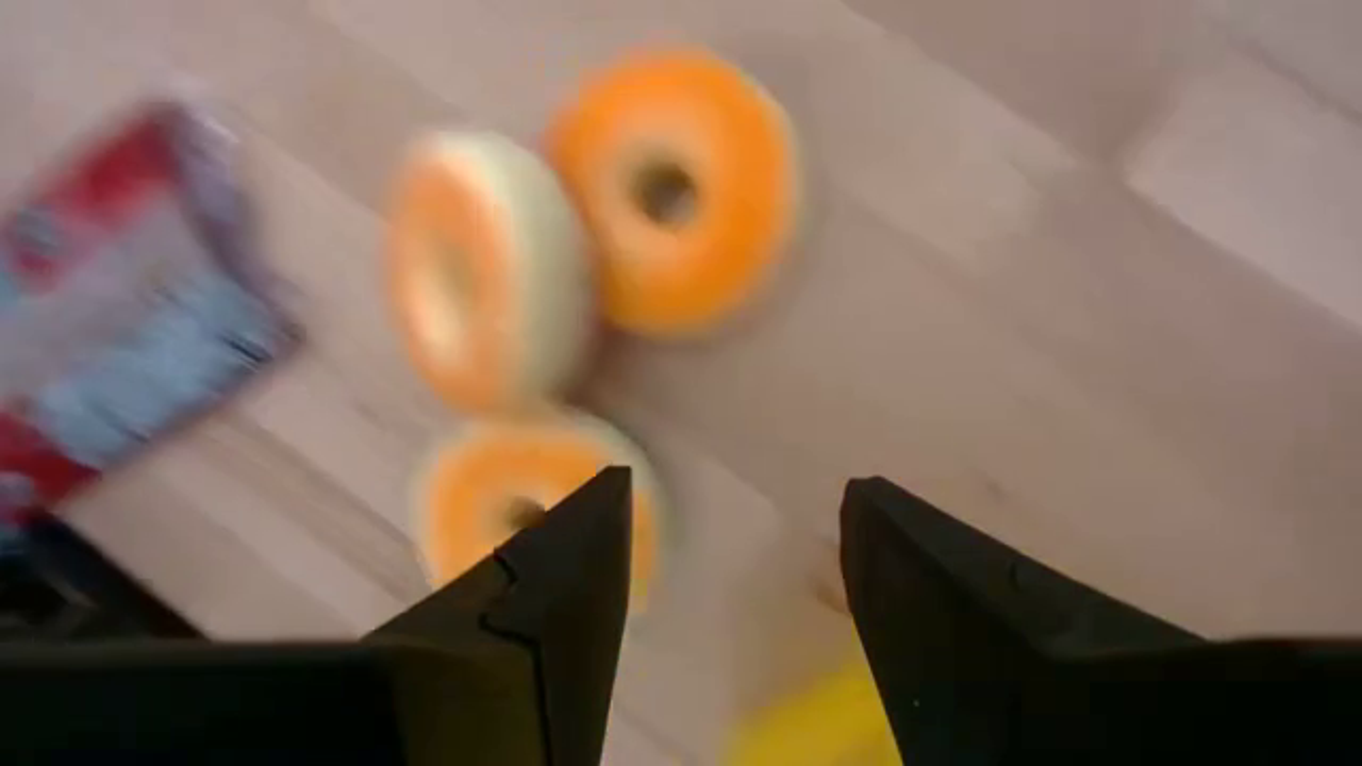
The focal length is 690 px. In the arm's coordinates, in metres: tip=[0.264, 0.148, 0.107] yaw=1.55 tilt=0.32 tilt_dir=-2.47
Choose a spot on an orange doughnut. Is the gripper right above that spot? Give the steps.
Orange doughnut: at (490, 269)
Spot straight below the gripper: (787, 391)
Error right in the image ≈ -0.074 m
Error up in the image ≈ 0.038 m
Image right, in the arm's axes = (cos(yaw), sin(yaw)) = (cos(1.55), sin(1.55)) = (0.021, 1.000)
Image up, in the arm's axes = (-sin(yaw), cos(yaw)) = (-1.000, 0.021)
Move = error right × image right + error up × image up = -0.074 × (0.021, 1.000) + 0.038 × (-1.000, 0.021) = (-0.040, -0.073) m
Goal = tip + move = (0.264, 0.148) + (-0.040, -0.073) = (0.224, 0.075) m
Length of the move = √((-0.040)² + (-0.073)²) = 0.083 m
Lined up (within 0.02 m)? 0.083 ≥ 0.02, so no
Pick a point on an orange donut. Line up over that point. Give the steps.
Orange donut: at (673, 160)
Spot straight below the gripper: (787, 391)
Error right in the image ≈ -0.032 m
Error up in the image ≈ 0.070 m
Image right, in the arm's axes = (cos(yaw), sin(yaw)) = (cos(1.55), sin(1.55)) = (0.021, 1.000)
Image up, in the arm's axes = (-sin(yaw), cos(yaw)) = (-1.000, 0.021)
Move = error right × image right + error up × image up = -0.032 × (0.021, 1.000) + 0.070 × (-1.000, 0.021) = (-0.071, -0.031) m
Goal = tip + move = (0.264, 0.148) + (-0.071, -0.031) = (0.193, 0.117) m
Length of the move = √((-0.071)² + (-0.031)²) = 0.077 m
Lined up before moving (within 0.02 m)? 0.077 ≥ 0.02, so no
